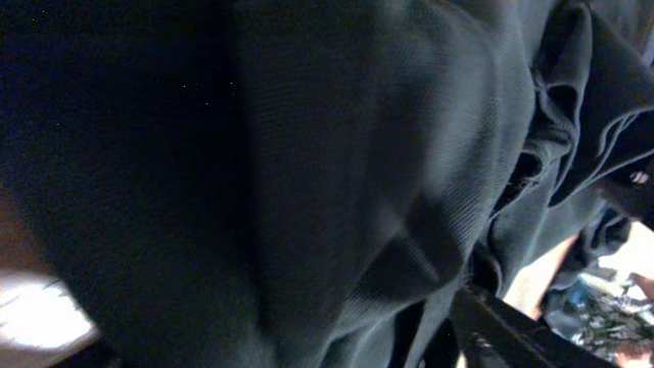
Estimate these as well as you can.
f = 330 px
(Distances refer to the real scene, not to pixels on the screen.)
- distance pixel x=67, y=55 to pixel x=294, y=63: 43mm
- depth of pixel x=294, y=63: 72mm
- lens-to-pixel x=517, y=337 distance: 65mm
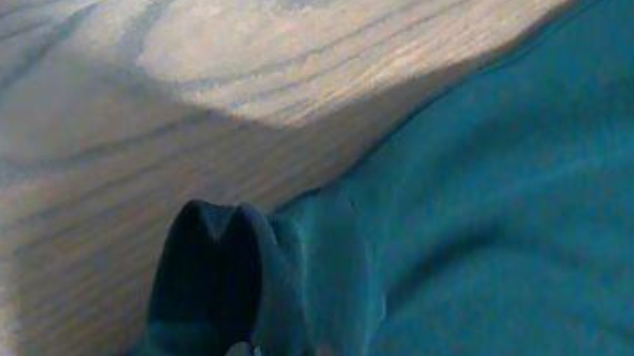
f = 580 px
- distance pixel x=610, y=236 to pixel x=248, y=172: 216mm
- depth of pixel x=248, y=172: 292mm
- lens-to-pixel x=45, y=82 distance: 271mm
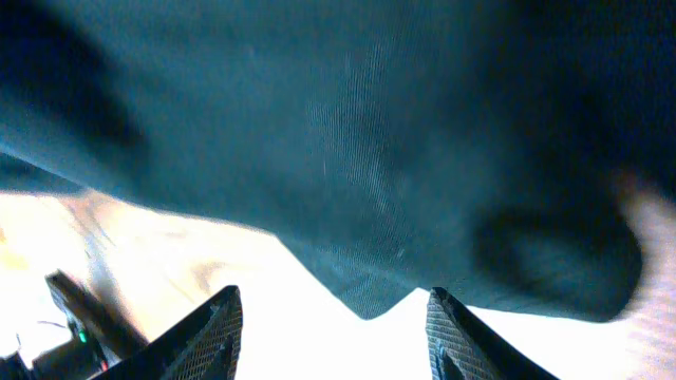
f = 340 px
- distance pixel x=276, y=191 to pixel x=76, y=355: 474mm
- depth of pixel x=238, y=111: 159mm
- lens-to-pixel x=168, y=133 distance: 176mm
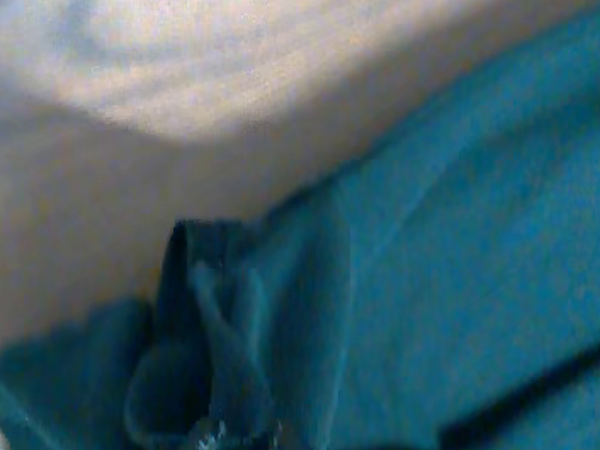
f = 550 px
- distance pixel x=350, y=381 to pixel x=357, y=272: 55mm
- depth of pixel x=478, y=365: 304mm
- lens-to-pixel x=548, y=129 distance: 339mm
